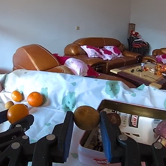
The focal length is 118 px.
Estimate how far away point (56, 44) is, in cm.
255.2
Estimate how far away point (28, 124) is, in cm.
15.4
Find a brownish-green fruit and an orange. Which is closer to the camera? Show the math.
Brownish-green fruit: at (86, 117), depth ≈ 11.0 cm
Orange: at (17, 113), depth ≈ 15.7 cm
Compare the depths: 11.0 < 15.7
Answer: brownish-green fruit
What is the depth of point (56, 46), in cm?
256.9
